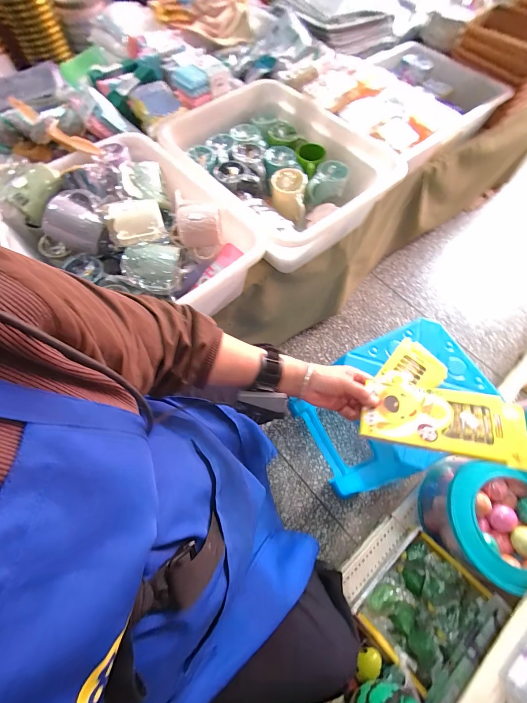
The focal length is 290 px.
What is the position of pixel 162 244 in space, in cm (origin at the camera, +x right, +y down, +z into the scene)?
(-20.9, -21.8, 60.2)

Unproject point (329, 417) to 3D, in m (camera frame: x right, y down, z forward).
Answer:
(0.249, 0.251, 1.078)

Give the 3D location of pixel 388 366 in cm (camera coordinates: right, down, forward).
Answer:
(26.1, 3.4, 60.5)

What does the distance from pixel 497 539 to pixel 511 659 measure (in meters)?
0.458

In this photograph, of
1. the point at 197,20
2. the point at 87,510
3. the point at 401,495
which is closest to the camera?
the point at 87,510

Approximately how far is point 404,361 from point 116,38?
148.8cm

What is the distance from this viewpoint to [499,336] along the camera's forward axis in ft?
4.159

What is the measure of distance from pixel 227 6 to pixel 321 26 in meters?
0.350

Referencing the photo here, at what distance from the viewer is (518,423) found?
1.220 ft

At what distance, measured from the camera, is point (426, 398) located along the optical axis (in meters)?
0.403

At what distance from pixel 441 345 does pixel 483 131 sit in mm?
997

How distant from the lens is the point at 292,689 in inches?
16.76

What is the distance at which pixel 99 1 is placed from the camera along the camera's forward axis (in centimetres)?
178.5

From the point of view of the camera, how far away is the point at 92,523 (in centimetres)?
16.4

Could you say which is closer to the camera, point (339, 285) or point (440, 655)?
point (440, 655)

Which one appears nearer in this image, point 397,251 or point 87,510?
point 87,510

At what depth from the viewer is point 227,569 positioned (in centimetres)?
31.5

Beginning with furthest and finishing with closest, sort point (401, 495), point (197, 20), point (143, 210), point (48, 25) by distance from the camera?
point (48, 25) > point (197, 20) > point (401, 495) > point (143, 210)

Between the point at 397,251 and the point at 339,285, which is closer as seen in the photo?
the point at 339,285

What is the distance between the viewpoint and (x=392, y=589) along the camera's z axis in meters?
0.676

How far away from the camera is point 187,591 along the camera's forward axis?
238mm

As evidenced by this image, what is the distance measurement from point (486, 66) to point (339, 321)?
0.966 m

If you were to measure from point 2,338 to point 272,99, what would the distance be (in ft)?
3.430
